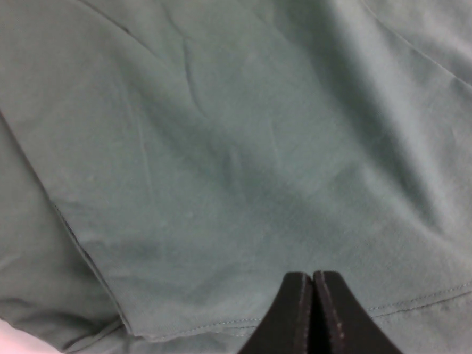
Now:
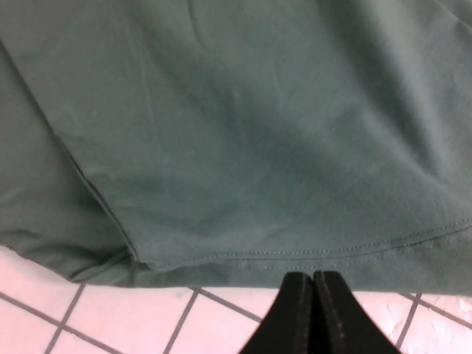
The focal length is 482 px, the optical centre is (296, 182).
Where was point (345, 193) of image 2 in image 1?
[346, 253]
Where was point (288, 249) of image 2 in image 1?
hidden
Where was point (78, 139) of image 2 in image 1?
[74, 204]
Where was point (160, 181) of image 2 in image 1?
[156, 245]
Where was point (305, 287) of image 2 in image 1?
on the gripper
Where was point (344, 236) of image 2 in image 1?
hidden
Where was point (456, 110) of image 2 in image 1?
[457, 166]
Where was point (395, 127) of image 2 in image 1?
[396, 184]
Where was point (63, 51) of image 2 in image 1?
[62, 116]
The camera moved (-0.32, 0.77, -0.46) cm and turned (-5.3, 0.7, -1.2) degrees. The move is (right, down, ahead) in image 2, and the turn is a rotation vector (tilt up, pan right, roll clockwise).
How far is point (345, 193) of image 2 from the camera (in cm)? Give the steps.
Same point in image 1: (346, 253)
Lens distortion: small
With the camera's turn undone = (346, 253) rotated by (5.3, -0.7, 1.2) degrees = (339, 209)
Shift in y = 209 - 193 = 16 px
Pixels from centre = 209 - 182 = 27 px
Depth = (focal length × move down - pixels from centre × move ahead) / shift = (482 × 0.77 - 27 × (-0.46)) / 16 = (371.14 - (-12.42)) / 16 = 383.56 / 16 = 24.0 cm
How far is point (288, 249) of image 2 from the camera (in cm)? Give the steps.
Same point in image 1: hidden, so can't triangulate
Depth by eye ≈ 22.7 cm
